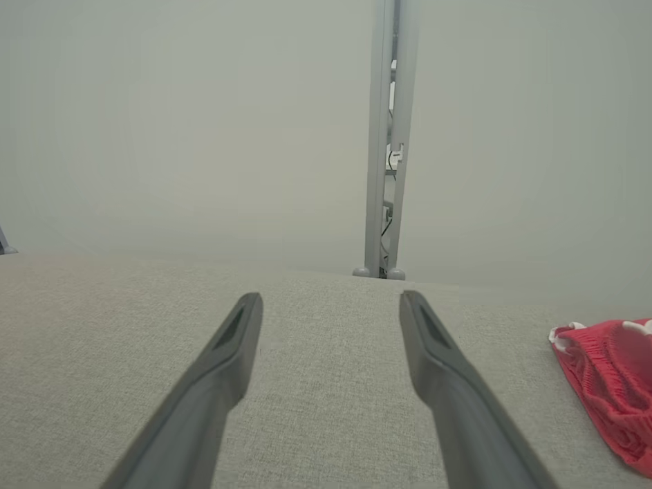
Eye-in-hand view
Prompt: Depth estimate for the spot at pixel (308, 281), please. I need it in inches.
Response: Roughly 16.7 in.

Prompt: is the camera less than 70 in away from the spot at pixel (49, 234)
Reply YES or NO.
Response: YES

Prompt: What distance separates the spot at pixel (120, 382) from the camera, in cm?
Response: 25.4 cm.

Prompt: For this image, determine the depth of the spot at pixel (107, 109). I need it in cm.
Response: 70.1 cm from the camera.

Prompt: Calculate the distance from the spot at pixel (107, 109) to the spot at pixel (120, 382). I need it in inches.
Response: Looks like 25.6 in.

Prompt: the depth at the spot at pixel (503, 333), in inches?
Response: Its depth is about 12.5 in.

